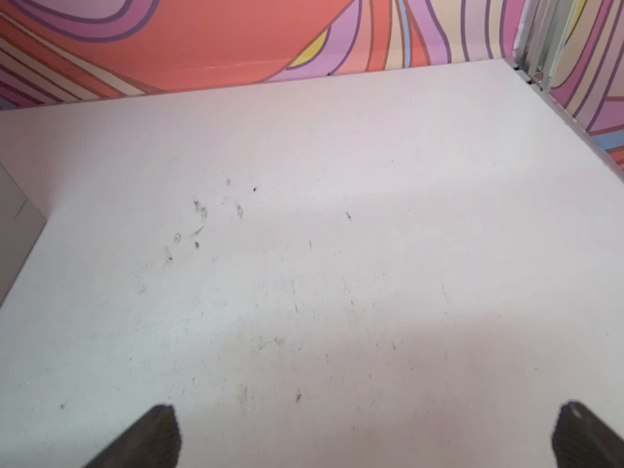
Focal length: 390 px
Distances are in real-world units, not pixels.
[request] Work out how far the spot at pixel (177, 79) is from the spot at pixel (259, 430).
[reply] 345 millimetres
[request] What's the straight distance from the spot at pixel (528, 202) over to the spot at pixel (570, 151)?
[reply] 74 millimetres
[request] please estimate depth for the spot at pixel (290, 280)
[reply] 237 millimetres
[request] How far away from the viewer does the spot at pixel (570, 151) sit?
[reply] 285 millimetres
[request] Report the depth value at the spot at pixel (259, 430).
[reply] 188 millimetres
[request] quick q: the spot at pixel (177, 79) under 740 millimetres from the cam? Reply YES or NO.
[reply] YES
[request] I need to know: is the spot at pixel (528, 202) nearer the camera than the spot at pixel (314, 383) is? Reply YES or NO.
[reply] NO
